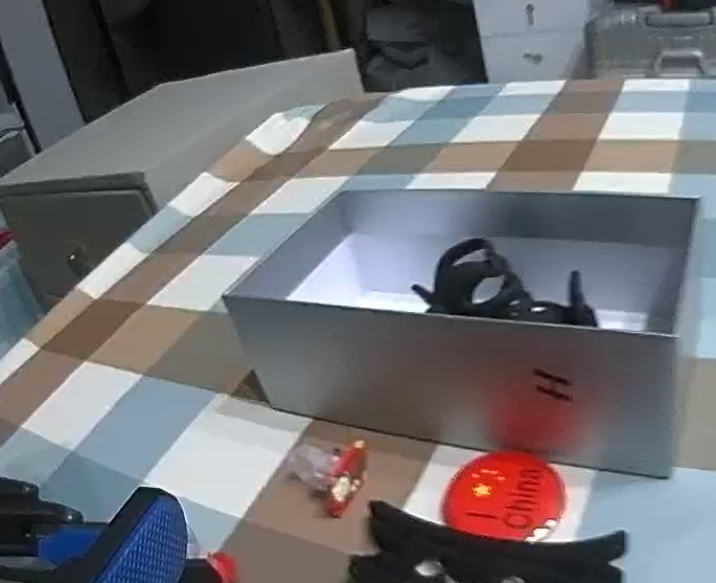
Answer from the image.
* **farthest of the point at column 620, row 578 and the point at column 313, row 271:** point at column 313, row 271
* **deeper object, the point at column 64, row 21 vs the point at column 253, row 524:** point at column 64, row 21
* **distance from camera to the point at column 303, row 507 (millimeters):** 242
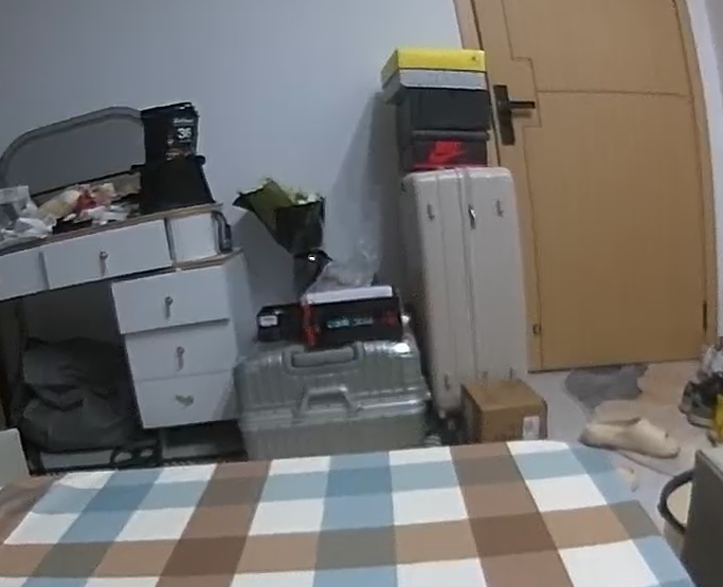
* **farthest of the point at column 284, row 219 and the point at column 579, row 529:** point at column 284, row 219
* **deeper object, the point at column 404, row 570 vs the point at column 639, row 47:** point at column 639, row 47
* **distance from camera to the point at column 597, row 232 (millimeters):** 2268
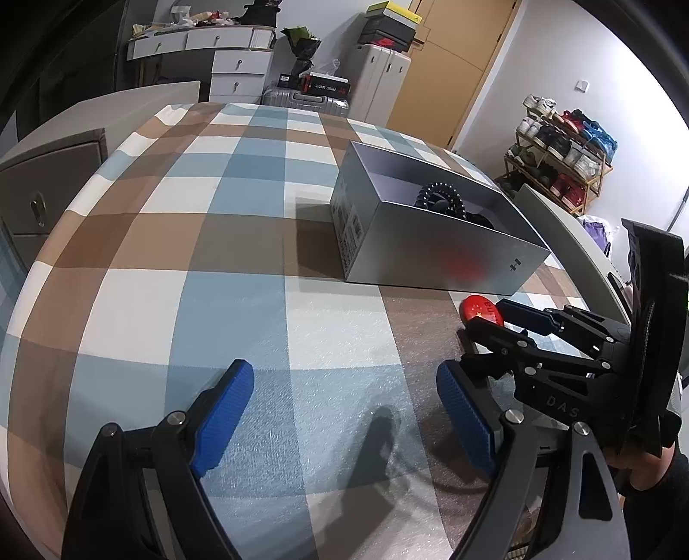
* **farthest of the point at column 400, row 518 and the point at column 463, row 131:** point at column 463, row 131
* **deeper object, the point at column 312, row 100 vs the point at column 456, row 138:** point at column 456, row 138
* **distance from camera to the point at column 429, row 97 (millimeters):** 1715
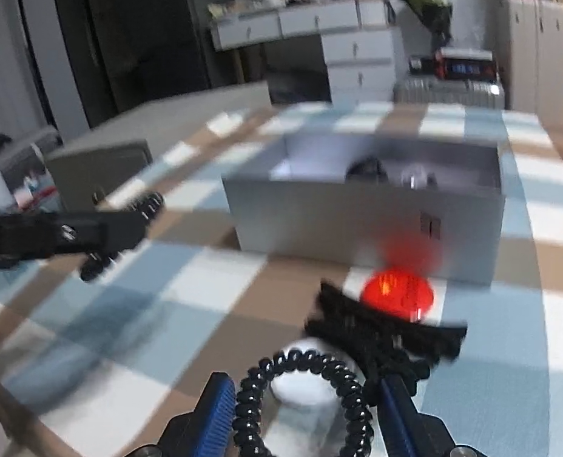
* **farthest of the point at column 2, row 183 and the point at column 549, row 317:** point at column 2, row 183
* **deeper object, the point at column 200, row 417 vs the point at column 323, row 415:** point at column 323, row 415
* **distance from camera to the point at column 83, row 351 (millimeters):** 221
